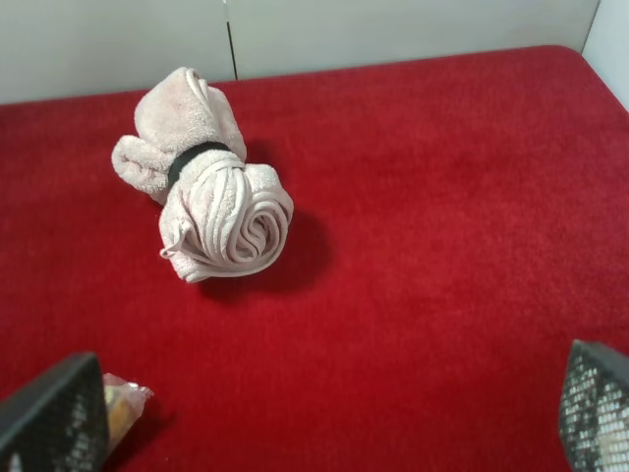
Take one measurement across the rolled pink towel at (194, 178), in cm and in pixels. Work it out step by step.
Physical size: about 18.4 cm
Edge pixels: (141, 98), (257, 272)
Size in pixels = sqrt((257 - 141)^2 + (272 - 98)^2) = 209 px
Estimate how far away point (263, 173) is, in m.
0.454
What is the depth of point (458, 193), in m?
0.544
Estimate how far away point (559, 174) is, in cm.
55.8
